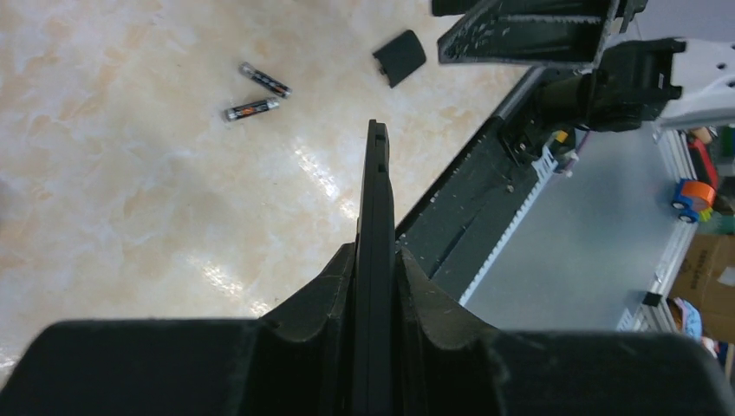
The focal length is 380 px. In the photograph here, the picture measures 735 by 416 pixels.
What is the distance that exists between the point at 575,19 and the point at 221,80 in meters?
0.24

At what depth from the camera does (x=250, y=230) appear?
1.016ft

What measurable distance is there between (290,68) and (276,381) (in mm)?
313

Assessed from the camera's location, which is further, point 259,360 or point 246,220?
point 246,220

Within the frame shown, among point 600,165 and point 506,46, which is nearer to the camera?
point 506,46

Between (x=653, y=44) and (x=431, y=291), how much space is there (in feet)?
1.40

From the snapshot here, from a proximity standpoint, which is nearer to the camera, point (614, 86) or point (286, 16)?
point (286, 16)

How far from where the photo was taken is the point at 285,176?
0.32 m

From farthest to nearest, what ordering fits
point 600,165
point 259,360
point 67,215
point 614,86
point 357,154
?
point 600,165 > point 614,86 > point 357,154 > point 67,215 > point 259,360

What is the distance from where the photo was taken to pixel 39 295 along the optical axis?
23.9 centimetres

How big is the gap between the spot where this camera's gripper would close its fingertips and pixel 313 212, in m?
0.20

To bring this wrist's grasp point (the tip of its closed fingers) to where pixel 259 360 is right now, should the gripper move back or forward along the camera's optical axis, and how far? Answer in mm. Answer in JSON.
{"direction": "back", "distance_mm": 107}

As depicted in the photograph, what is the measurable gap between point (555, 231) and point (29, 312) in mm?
573

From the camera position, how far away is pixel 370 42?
14.27 inches

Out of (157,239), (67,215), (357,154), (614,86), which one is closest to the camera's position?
(67,215)

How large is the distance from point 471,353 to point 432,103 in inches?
15.48

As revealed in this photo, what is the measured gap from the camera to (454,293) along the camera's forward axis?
432 mm

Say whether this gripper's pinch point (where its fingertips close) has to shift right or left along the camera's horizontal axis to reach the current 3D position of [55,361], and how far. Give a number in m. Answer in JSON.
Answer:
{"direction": "left", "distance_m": 0.028}

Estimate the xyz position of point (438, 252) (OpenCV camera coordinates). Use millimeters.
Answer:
(72, 50, 420)

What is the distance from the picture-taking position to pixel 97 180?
252 mm

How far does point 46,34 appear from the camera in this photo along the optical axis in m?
0.23

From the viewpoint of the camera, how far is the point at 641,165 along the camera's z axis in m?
0.68

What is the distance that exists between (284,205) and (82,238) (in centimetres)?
14.3

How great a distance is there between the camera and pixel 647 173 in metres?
0.70

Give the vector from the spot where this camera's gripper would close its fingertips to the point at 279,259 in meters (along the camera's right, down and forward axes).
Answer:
(-0.082, 0.025, 0.176)

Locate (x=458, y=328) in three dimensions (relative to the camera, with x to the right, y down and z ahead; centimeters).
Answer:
(1.6, 2.3, 7.3)

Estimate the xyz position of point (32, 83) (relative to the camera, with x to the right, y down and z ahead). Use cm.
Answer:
(-21.3, -7.8, 23.2)
